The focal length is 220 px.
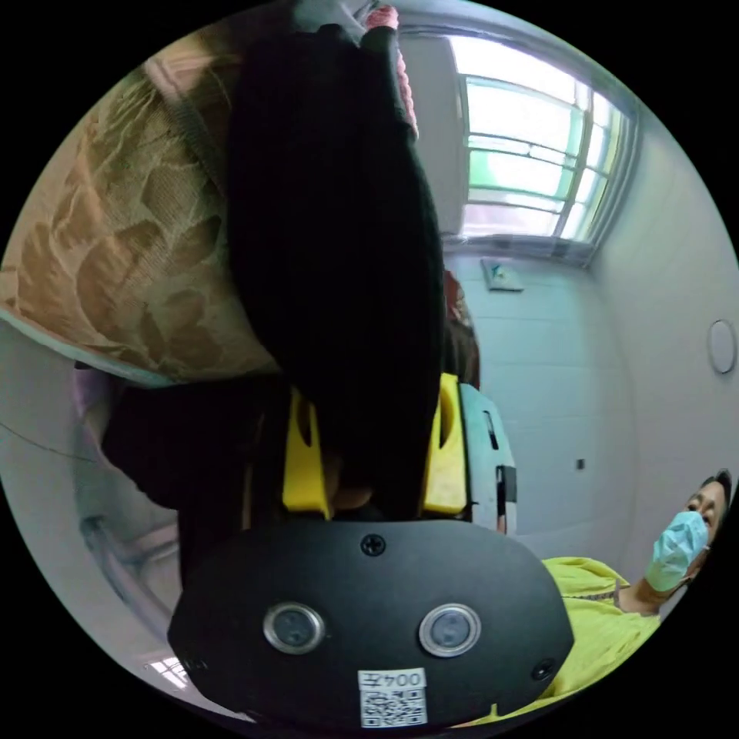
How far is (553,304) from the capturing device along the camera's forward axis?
222.7cm

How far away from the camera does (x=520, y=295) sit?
2394mm

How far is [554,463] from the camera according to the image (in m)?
1.757

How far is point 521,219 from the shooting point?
2145mm

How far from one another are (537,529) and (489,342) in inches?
88.72

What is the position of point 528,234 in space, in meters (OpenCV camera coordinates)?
(2.253, -2.040, 2.203)

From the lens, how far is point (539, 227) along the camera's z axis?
83.66 inches

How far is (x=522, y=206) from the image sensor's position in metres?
1.925

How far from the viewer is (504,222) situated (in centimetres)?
229.6

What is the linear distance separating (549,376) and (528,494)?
134.5 cm

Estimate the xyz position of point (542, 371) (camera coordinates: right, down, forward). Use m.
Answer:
(1.996, -0.067, 2.065)

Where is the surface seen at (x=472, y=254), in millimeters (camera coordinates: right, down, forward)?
(1516, -1834, 2739)

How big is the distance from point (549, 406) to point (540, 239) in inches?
91.99

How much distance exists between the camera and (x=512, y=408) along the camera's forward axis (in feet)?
6.723

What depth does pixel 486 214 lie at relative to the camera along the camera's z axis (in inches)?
88.89

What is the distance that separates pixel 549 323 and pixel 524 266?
986 mm

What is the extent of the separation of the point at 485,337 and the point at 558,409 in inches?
48.11
